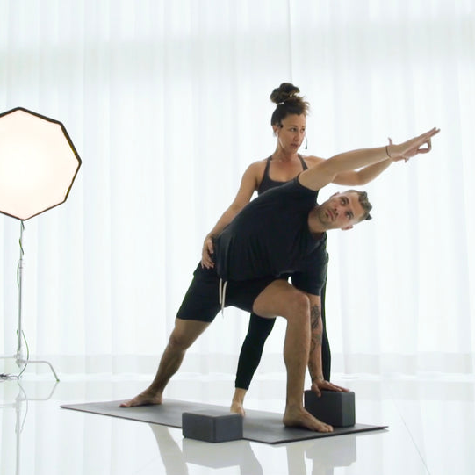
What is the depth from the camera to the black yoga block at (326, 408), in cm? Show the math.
Edge pixels: (304, 407), (355, 407)
Actual span across the line of sight ≈ 15.3 cm
Apparent span = 355 − 304 = 51 px
Focal length ≈ 770 px
Distance = focal length × actual span ÷ apparent span = 770 × 15.3 ÷ 51 = 231.0 cm
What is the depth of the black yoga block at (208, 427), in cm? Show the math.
Edge pixels: (181, 427), (243, 427)
Actual span across the line of sight ≈ 16.5 cm
Apparent span = 243 − 181 = 62 px
Distance = focal length × actual span ÷ apparent span = 770 × 16.5 ÷ 62 = 204.9 cm
